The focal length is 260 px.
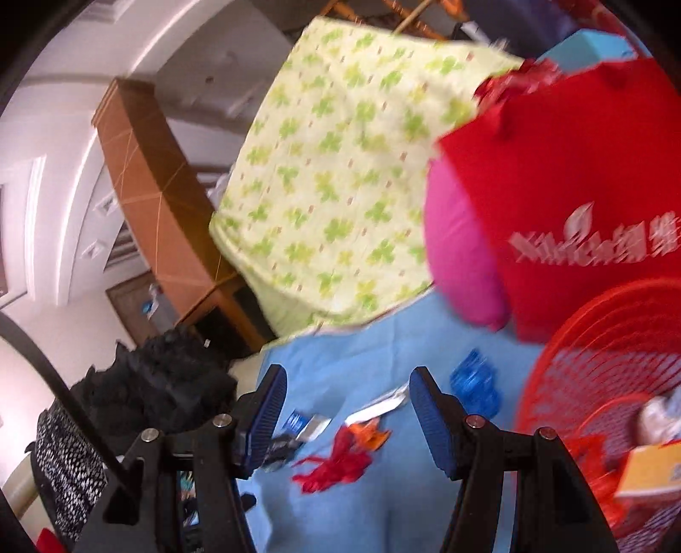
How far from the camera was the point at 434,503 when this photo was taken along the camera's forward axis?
0.709 ft

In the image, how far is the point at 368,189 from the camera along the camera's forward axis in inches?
39.00

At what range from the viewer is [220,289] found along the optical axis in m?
1.120

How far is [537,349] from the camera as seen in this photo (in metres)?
0.313

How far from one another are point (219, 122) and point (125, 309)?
3.370 metres

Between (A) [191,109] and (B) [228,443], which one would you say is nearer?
(B) [228,443]

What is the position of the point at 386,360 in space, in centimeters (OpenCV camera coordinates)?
(9.3, 13.8, 57.7)

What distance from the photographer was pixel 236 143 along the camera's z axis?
3052mm

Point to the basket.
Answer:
(596,340)

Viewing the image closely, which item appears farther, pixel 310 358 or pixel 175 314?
pixel 175 314

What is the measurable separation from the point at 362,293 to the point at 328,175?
0.519 m

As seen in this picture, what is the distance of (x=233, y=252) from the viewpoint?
116.5cm

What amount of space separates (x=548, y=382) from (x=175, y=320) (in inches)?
185.06

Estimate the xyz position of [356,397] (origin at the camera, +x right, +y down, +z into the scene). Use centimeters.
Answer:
(2.3, 20.3, 51.6)

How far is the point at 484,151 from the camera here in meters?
0.199

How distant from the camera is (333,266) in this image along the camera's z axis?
108.9cm

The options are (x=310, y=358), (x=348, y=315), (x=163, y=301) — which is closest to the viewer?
(x=310, y=358)

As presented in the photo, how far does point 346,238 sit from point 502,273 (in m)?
0.829

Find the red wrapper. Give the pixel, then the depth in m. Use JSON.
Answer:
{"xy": [335, 462], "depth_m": 0.340}
